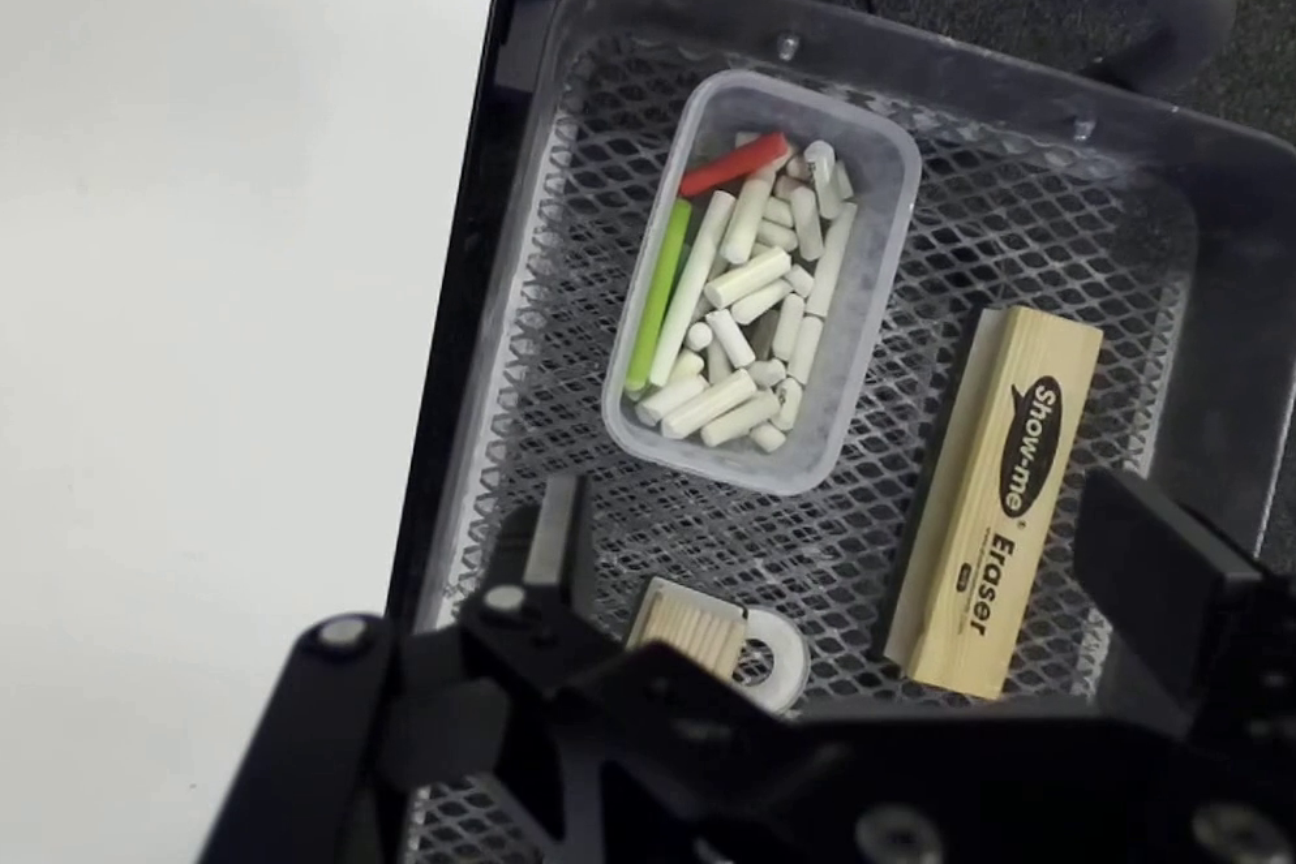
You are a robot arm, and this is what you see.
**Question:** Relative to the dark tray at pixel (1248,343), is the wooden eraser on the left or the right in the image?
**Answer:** Left

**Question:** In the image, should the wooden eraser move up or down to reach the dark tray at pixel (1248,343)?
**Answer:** Up

